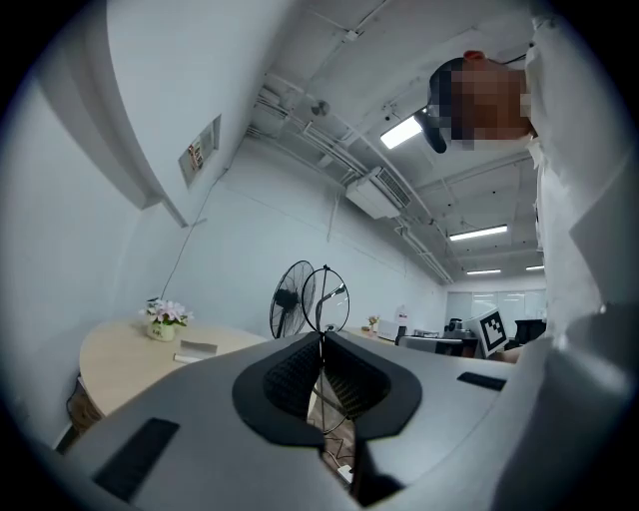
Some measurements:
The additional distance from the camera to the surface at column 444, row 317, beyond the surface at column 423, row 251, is 5 feet.
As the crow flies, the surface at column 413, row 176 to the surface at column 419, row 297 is 12 feet.
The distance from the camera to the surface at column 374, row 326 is 6 feet.
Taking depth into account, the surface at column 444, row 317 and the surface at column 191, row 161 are 26 feet apart.
